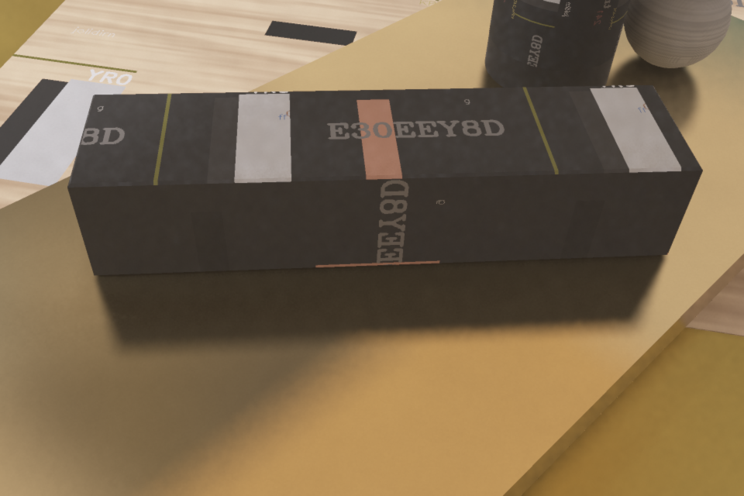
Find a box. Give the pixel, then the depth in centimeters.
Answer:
(377, 177), 23.3 centimeters

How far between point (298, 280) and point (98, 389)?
0.223 feet

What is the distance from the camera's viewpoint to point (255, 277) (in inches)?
10.00

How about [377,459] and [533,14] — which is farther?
[533,14]

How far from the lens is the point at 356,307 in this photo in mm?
247

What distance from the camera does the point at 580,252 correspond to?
0.26 metres

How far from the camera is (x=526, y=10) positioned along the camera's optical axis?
308mm

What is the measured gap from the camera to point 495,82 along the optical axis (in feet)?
1.11

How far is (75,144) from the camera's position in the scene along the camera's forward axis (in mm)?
323

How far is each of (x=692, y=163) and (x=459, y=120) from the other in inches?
2.82

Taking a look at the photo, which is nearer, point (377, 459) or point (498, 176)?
point (377, 459)

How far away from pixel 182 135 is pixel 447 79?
0.14m

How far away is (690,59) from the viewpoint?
0.33 m

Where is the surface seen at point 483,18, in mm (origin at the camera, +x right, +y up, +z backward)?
(53, 108, -377)

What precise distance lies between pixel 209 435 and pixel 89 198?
76mm

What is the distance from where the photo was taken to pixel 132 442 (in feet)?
0.69

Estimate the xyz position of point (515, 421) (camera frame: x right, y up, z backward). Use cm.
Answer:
(3.9, -4.7, -22.0)
